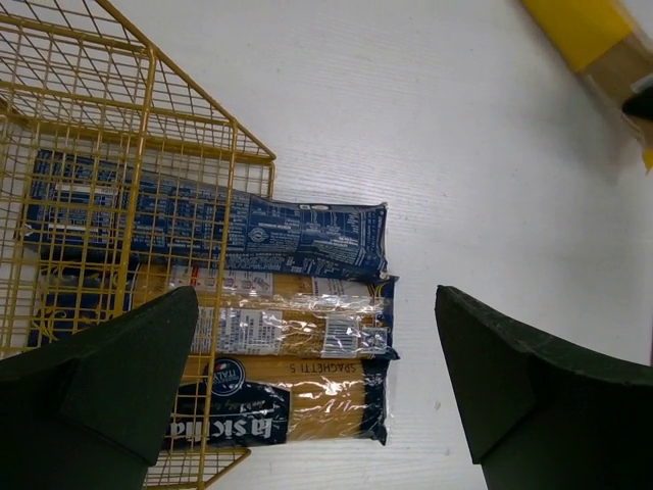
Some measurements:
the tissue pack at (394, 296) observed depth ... Not visible.
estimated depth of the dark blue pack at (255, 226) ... 29 centimetres.
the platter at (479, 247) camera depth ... Not in this picture.
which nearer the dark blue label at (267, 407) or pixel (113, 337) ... Pixel (113, 337).
